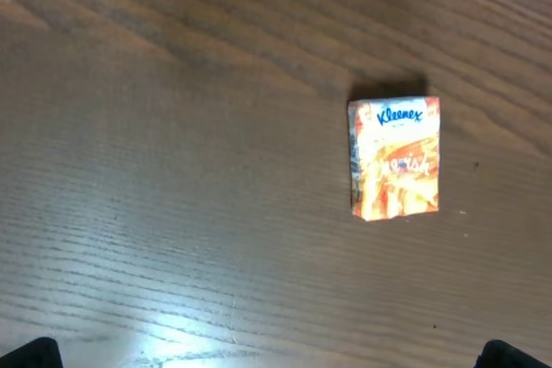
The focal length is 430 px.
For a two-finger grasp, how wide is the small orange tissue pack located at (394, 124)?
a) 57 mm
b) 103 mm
a
